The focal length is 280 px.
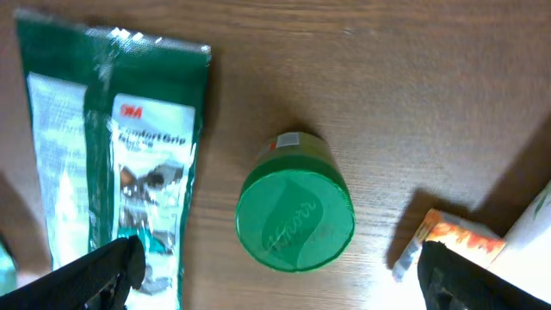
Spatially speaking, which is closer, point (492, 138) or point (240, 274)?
point (492, 138)

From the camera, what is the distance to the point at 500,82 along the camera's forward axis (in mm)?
200

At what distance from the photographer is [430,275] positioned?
87mm

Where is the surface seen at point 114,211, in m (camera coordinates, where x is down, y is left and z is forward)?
(0.049, 0.135, 0.235)

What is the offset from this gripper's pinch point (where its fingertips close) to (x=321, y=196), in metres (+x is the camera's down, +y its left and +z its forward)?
(-0.013, -0.025, 0.049)

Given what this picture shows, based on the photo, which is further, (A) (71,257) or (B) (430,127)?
(A) (71,257)

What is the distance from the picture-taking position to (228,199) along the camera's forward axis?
0.24m

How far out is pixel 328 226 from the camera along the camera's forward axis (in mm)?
146

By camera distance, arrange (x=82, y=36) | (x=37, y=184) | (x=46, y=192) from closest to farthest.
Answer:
(x=82, y=36) → (x=46, y=192) → (x=37, y=184)

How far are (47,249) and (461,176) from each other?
389 millimetres

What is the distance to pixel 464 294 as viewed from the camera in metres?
0.07

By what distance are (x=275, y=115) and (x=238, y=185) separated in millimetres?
68

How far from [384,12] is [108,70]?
202 mm

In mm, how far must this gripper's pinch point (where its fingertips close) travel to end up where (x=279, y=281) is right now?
195

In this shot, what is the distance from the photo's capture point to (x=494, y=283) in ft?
0.21

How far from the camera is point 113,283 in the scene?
8.3 centimetres

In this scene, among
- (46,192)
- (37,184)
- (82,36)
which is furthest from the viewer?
(37,184)

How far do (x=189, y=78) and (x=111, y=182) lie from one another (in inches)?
4.27

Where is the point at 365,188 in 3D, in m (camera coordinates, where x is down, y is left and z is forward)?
(0.028, -0.077, 0.232)

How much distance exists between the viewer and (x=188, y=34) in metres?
0.20

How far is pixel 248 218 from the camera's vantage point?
0.15 metres

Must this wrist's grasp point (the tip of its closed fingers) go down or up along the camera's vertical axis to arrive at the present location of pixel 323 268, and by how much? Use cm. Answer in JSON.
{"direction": "down", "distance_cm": 7.2}

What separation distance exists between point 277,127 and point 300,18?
80 mm

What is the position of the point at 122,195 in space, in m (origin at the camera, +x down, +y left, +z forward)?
(0.034, 0.125, 0.231)

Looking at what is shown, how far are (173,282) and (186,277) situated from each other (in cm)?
2.1

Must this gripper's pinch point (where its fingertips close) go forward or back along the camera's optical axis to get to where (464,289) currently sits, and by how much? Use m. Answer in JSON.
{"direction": "back", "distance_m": 0.023}

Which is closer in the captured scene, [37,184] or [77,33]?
[77,33]
